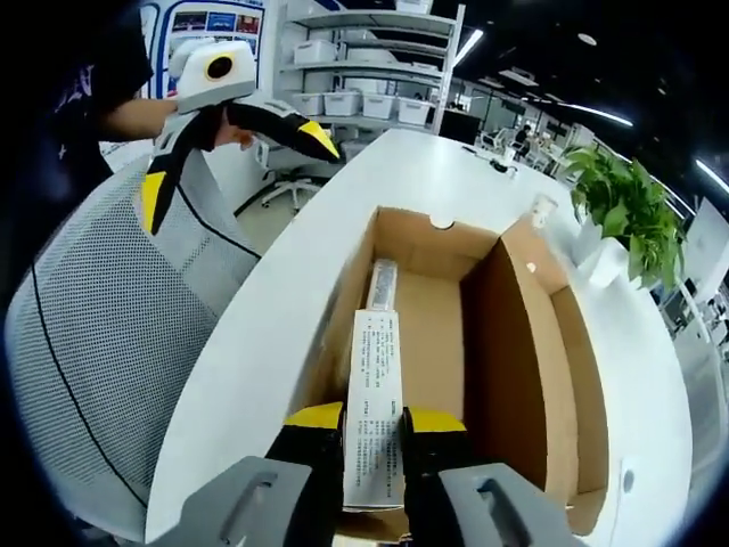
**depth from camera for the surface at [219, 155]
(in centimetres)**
121.4 centimetres.

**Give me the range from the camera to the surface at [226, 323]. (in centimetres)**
23.5 centimetres.

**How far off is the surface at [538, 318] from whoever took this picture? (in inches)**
7.2 inches.

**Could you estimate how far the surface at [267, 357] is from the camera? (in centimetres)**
21.7 centimetres.

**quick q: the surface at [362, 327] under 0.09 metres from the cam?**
No.

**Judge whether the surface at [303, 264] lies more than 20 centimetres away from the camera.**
Yes.

